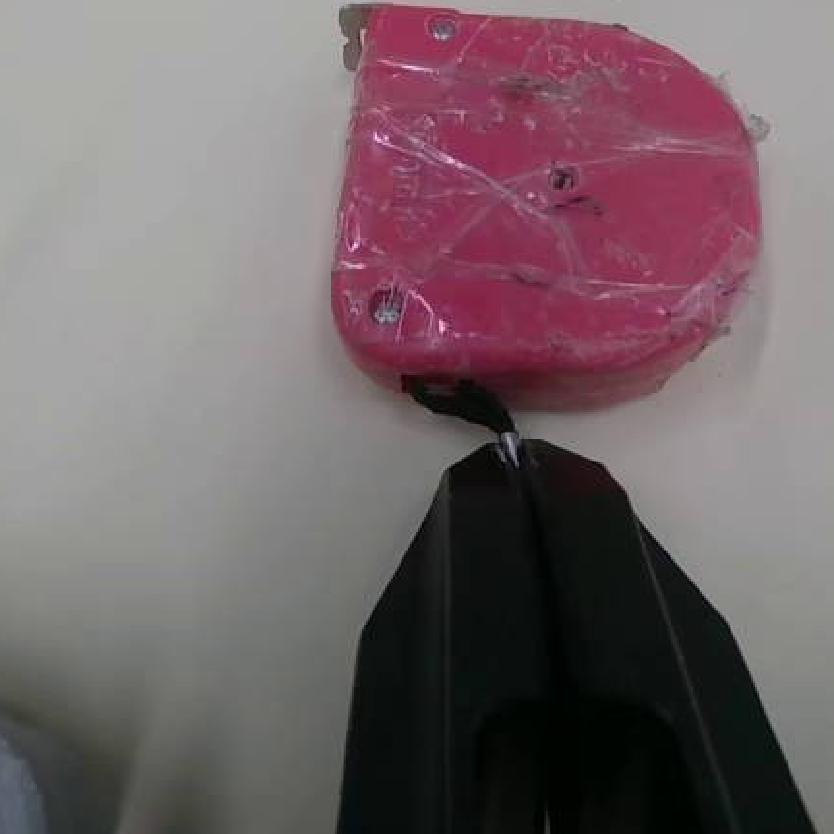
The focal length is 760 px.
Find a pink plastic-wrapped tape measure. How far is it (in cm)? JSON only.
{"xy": [552, 200], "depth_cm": 10.2}
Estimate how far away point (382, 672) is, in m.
0.062
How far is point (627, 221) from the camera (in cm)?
10.1
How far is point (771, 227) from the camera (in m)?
0.123
